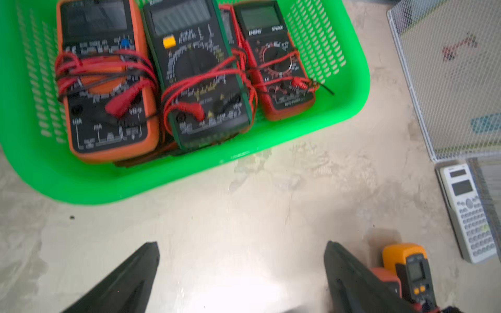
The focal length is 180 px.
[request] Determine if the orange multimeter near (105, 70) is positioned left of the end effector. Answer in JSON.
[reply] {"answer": true}
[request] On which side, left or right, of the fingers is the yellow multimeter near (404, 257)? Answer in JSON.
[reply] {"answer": "right"}
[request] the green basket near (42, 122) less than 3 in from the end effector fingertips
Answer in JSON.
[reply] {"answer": false}
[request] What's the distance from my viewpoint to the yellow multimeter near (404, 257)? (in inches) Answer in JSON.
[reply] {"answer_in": 10}
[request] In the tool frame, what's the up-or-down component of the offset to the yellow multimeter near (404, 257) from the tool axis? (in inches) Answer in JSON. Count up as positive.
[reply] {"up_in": -6}
